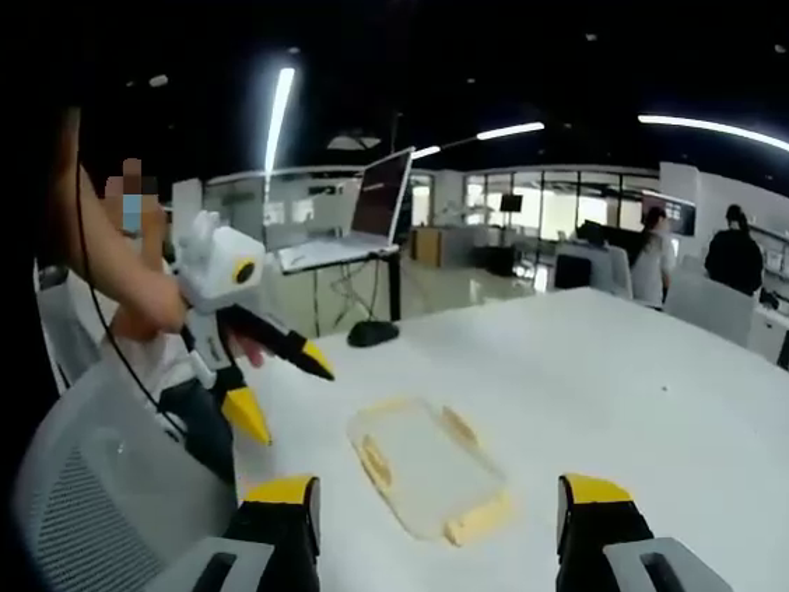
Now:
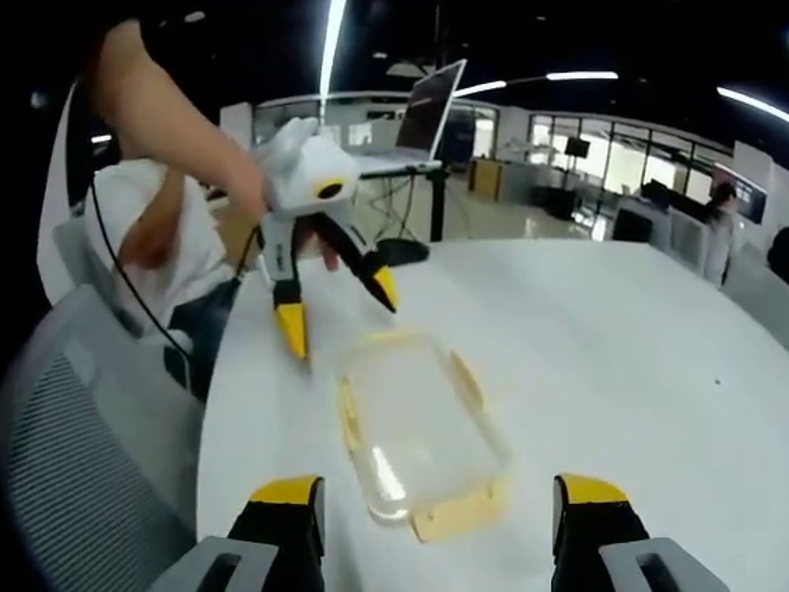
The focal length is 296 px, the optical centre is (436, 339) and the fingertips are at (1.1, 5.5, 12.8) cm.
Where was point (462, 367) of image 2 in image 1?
[454, 416]
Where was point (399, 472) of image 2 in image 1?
[425, 500]
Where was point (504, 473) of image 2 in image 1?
[506, 487]
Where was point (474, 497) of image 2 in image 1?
[488, 507]
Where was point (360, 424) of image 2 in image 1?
[390, 472]
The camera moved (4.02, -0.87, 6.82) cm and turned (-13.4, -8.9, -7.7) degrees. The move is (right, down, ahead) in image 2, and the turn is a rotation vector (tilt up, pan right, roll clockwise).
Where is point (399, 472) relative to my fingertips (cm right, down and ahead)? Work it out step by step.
Same point in image 1: (425, 500)
Lens distortion: significant, but it mostly cancels in the depth
Without the rotation = (425, 500) rotated by (13.4, 8.9, 7.7) degrees = (455, 420)
Disparity in x = 455 - 399 = 56 px
Pixels from centre = 455 - 436 = 19 px
Depth = (focal length · move right - pixels from centre · move ahead) / disparity = (296 · 4.02 - 19 · 6.82) / 56 = (1189.92 - 129.58) / 56 = 1060.34 / 56 = 18.9 cm
Right of the camera ≈ -2.5 cm
Down from the camera ≈ 9.2 cm
From the fingertips = (right, down, depth) - fingertips = (-2.5, 9.2, 18.9) - (1.1, 5.5, 12.8) = (-3.6, 3.7, 6.1) cm
If I closed now, would that point be between the fingertips? no
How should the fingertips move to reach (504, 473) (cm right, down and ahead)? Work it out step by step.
Same point in image 1: (506, 487)
Lens distortion: too large to triangulate
Estimated depth ≈ 19.8 cm
Right of the camera ≈ 5.0 cm
Down from the camera ≈ 9.9 cm
From the fingertips = (right, down, depth) - fingertips = (5.0, 9.9, 19.8) - (1.1, 5.5, 12.8) = (3.9, 4.4, 7.0) cm
If I closed now, would that point be between the fingertips? no
